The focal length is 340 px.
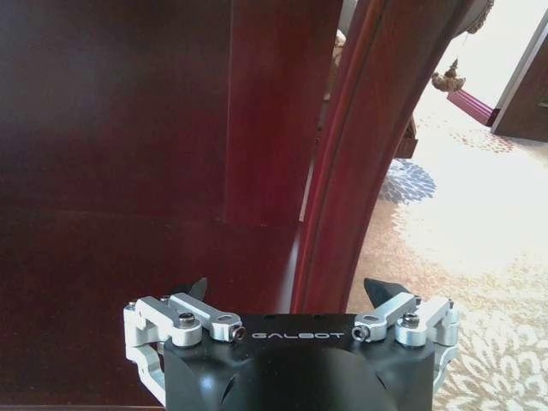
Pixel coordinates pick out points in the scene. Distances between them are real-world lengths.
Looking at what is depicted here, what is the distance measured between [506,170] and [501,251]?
620 mm

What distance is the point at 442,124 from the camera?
179.8 cm

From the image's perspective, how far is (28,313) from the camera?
583mm

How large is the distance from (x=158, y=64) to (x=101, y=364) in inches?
20.67

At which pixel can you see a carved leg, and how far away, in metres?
(342,171), 0.336 metres

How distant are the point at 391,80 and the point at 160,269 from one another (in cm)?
58.4

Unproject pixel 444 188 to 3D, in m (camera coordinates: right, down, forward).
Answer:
(0.653, -0.070, 1.249)

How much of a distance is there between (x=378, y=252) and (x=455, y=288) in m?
0.208

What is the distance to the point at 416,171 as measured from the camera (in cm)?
133.1

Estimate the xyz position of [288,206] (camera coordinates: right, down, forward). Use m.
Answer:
(0.043, -0.002, 0.811)

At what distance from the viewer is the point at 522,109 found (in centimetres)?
167.0

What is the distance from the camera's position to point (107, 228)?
76.9 centimetres

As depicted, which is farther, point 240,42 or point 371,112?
point 240,42

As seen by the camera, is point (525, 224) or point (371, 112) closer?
point (371, 112)

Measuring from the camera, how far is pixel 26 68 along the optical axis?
613mm

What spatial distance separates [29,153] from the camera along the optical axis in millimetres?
708

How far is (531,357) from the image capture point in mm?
711
